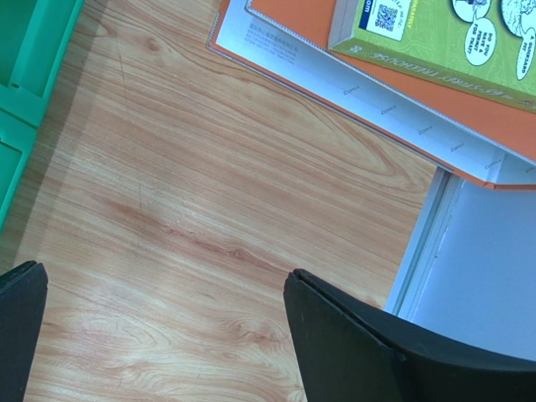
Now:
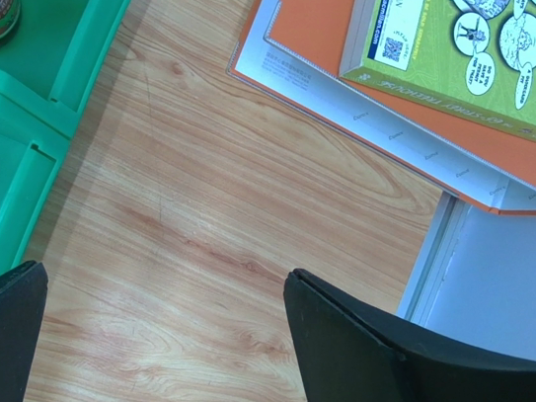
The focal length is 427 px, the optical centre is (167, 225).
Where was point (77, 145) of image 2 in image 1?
[47, 133]
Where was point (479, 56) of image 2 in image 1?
[479, 23]
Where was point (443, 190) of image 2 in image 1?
[438, 165]
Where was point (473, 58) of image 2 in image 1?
[472, 25]
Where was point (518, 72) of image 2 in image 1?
[521, 39]
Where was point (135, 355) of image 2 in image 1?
[120, 351]
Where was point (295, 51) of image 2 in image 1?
[280, 23]
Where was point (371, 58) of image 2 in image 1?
[363, 28]
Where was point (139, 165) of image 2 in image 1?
[116, 152]
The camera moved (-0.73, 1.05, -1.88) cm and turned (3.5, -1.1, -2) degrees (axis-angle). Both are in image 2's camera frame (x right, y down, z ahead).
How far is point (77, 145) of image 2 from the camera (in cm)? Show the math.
In image 1: (47, 133)
Lens distortion: small
Without the rotation = (47, 133) rotated by (-3.5, 1.1, 2) degrees = (60, 156)
Shift in x = 60 − 77 = -17 px
Pixels from centre = 60 − 167 = -107 px
Depth = (focal length × move right − pixels from centre × move ahead) ÷ shift = (427 × (-0.73) − (-107) × (-1.88)) ÷ (-17) = (-311.71 − 201.16) ÷ (-17) = -512.87 ÷ (-17) = 30.2 cm
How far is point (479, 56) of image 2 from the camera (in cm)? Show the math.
In image 1: (479, 23)
Lens distortion: small
Without the rotation = (479, 23) rotated by (-3.5, 1.1, 2) degrees = (490, 62)
Shift in x = 490 − 479 = 11 px
Pixels from centre = 490 − 167 = 323 px
Depth = (focal length × move right − pixels from centre × move ahead) ÷ shift = (427 × (-0.73) − 323 × (-1.88)) ÷ 11 = (-311.71 − (-607.24)) ÷ 11 = 295.53 ÷ 11 = 26.9 cm
